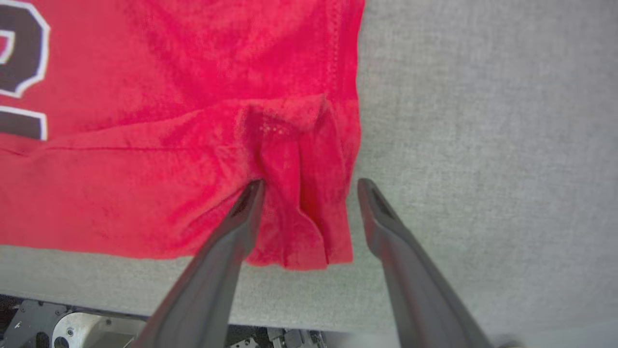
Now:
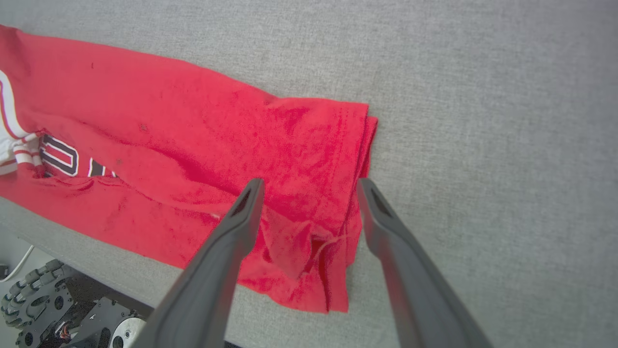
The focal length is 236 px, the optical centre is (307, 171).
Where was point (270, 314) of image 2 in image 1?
[248, 282]
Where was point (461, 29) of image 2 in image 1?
out of view
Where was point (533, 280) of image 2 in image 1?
[536, 186]
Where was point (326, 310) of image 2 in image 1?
[326, 264]
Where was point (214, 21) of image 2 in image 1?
out of view
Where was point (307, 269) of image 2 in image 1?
[292, 221]
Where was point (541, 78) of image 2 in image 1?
out of view
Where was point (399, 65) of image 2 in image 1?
out of view
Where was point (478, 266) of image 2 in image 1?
[485, 180]
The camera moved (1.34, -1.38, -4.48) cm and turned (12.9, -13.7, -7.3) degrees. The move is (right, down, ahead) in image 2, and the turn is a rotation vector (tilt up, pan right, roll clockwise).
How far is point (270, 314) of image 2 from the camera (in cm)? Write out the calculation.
Same point in image 1: (248, 282)
Lens distortion: small
Corrected for the turn = (248, 282) rotated by (-12.9, 13.7, 7.3) degrees = (283, 343)
Disparity in y = 343 - 314 = 29 px
Pixels from centre = 343 - 171 = 172 px
Depth = (focal length * move down - pixels from centre * move ahead) / disparity = (236 * (-1.38) - 172 * (-4.48)) / 29 = (-325.68 - (-770.56)) / 29 = 444.88 / 29 = 15.3 cm
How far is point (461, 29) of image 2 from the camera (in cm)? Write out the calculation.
Same point in image 1: out of view, so can't triangulate
Depth by eye ≈ 15.4 cm
